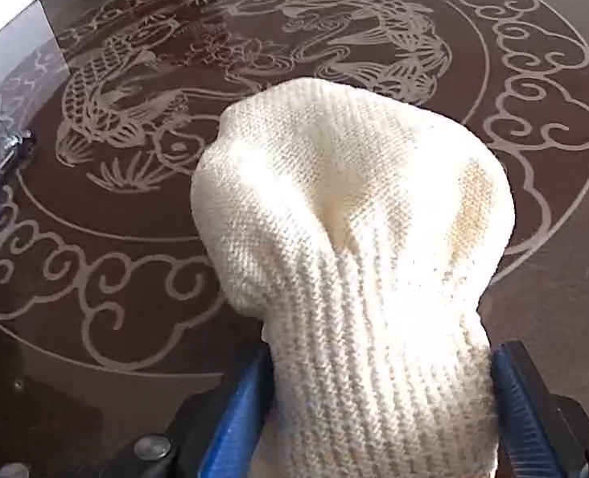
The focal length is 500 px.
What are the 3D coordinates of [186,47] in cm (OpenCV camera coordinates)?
(-6.6, -11.0, 26.9)

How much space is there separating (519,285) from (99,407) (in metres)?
0.136

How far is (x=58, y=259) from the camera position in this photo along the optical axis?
0.183 m

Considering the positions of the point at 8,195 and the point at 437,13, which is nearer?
the point at 8,195

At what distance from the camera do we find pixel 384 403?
0.332 feet

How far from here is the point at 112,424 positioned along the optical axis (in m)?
0.137

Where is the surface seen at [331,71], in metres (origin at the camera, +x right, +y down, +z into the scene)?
(0.016, -0.079, 0.225)

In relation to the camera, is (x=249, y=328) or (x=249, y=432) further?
(x=249, y=328)

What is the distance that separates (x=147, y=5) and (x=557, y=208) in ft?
1.025

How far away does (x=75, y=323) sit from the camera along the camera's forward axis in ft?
0.533

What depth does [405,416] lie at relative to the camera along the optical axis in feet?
0.328

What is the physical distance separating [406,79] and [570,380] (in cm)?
14.9

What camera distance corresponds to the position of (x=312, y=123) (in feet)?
0.442

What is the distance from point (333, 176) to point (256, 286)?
0.111 feet

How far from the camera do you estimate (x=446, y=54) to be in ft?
0.721

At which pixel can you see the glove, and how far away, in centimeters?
[361,285], 11.0 centimeters

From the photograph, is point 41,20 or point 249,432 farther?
point 41,20

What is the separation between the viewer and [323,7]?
270 millimetres
